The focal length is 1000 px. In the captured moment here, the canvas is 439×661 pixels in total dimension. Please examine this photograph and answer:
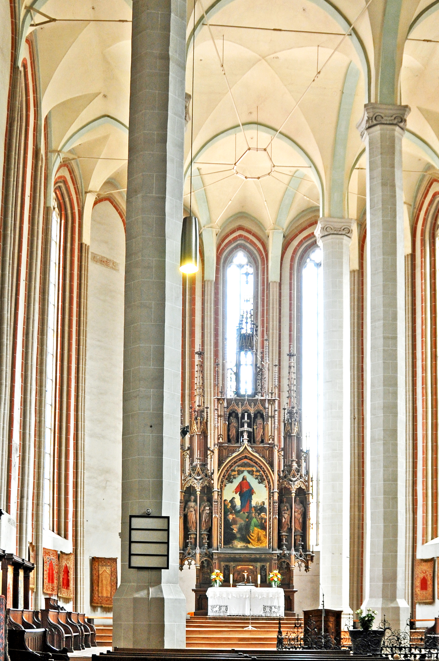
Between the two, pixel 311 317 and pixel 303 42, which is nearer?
pixel 303 42

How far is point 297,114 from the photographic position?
25225 millimetres

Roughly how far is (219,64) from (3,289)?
9251 millimetres

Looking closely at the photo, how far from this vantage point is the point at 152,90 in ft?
46.0

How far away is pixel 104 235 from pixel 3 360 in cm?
1165

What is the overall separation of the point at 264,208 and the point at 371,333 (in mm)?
13192

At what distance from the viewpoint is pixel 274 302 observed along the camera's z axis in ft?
103

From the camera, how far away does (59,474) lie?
25.6m

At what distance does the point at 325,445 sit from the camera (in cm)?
2289

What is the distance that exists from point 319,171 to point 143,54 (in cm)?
1159

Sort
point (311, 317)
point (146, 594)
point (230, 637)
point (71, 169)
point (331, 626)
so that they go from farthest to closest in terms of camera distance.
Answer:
point (311, 317) → point (71, 169) → point (230, 637) → point (331, 626) → point (146, 594)

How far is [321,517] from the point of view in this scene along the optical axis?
75.0ft

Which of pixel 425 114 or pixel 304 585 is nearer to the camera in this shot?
pixel 425 114

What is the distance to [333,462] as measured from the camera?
22.7 metres

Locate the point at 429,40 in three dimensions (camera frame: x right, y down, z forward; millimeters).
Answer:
(4405, -6099, 21026)

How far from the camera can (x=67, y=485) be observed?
2581 centimetres

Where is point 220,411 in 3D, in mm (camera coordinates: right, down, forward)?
(29, 2367, 29091)

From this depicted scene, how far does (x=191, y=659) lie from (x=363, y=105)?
18058 millimetres

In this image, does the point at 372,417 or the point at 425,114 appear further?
the point at 425,114

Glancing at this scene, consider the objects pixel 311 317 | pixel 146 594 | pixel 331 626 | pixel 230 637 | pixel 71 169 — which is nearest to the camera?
pixel 146 594

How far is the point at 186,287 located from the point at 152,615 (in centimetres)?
1944

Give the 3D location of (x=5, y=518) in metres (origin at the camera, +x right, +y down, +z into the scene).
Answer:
(-4.01, 3.52, 18.66)

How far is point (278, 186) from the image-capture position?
30452 millimetres
